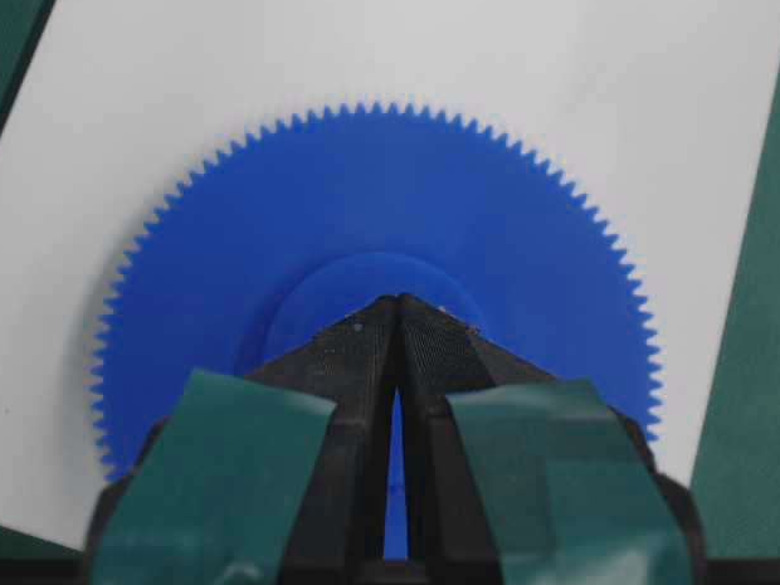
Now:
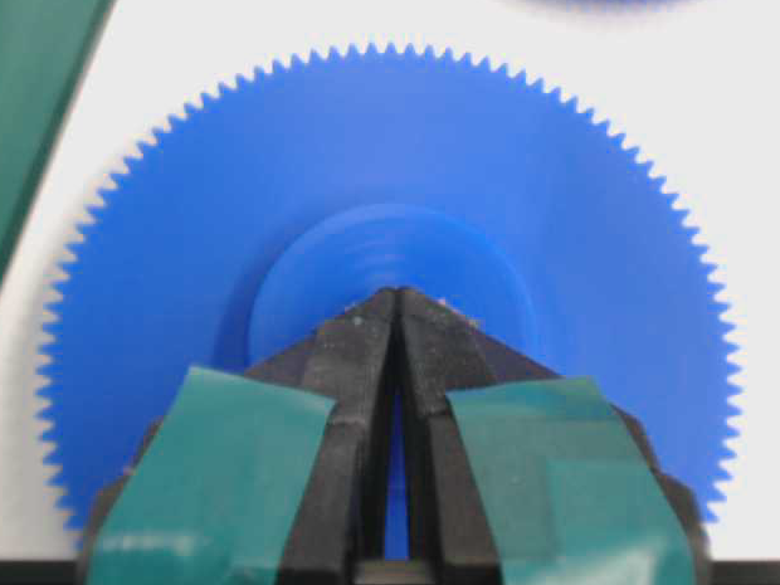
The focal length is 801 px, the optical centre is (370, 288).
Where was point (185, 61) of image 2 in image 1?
out of view
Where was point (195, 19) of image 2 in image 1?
out of view
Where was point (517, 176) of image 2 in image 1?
out of view
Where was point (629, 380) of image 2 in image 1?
out of view
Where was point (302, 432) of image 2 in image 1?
moved
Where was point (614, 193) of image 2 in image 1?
out of view
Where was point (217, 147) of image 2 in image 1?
out of view
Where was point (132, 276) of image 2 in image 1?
out of view
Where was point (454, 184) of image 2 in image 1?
out of view
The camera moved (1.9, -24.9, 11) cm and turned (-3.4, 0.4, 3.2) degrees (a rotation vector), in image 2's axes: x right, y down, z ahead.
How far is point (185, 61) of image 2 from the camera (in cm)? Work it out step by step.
In image 1: out of view, so can't triangulate
Depth ≈ 16.5 cm
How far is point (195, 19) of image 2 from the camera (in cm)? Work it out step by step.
In image 1: out of view, so can't triangulate
Depth ≈ 16.7 cm
